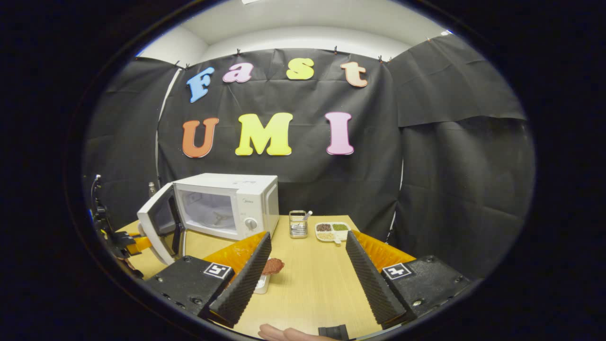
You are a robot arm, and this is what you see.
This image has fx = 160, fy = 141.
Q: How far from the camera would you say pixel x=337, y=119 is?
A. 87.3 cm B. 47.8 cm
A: A.
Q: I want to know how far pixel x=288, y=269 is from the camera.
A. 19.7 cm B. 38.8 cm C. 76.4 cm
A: B.
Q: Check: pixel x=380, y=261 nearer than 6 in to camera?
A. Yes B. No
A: A.
